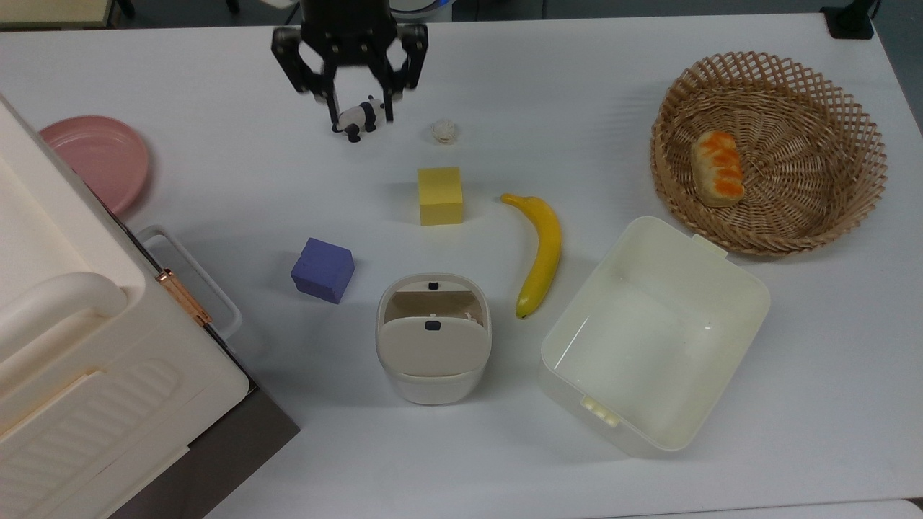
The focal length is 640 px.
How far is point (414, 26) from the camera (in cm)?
58.0
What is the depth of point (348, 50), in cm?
57.6
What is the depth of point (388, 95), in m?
0.62
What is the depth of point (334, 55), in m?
0.57
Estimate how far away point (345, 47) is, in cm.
57.3
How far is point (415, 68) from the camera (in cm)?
59.6
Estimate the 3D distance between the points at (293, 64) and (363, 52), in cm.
6.8
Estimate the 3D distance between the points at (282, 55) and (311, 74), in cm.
4.2
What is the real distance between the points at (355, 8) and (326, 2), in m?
0.02
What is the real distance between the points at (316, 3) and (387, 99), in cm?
13.4
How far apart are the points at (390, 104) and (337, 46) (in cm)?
8.8
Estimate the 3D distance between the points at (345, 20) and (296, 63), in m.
0.09
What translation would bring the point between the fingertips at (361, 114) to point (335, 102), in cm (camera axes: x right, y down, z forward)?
-2.4, -1.0, -1.1
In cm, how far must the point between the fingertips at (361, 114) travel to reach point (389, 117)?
3.2
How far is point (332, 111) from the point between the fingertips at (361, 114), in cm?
3.3
